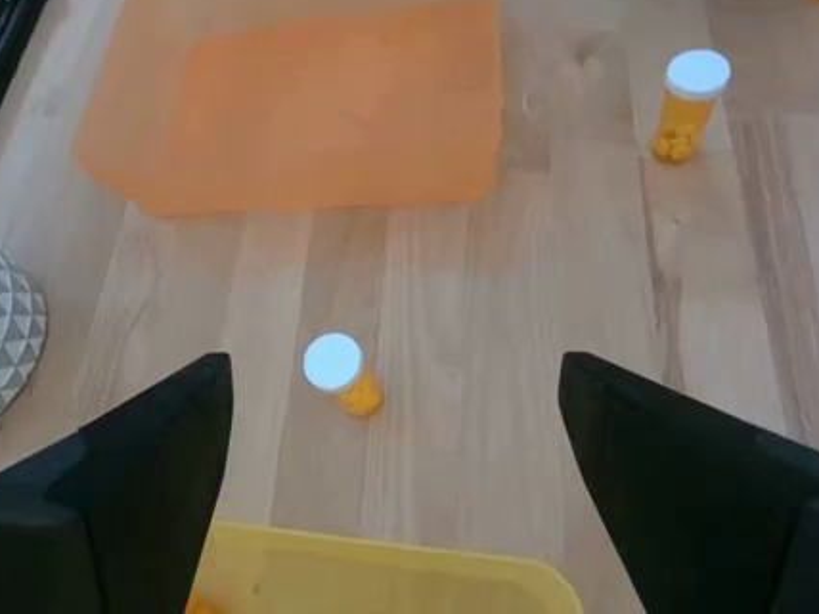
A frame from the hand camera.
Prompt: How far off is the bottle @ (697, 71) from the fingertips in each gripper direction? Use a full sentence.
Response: I can touch the bottle @ (697, 71) with my fingertips by moving 6.1 in right, 1.8 in up and 8.2 in forward.

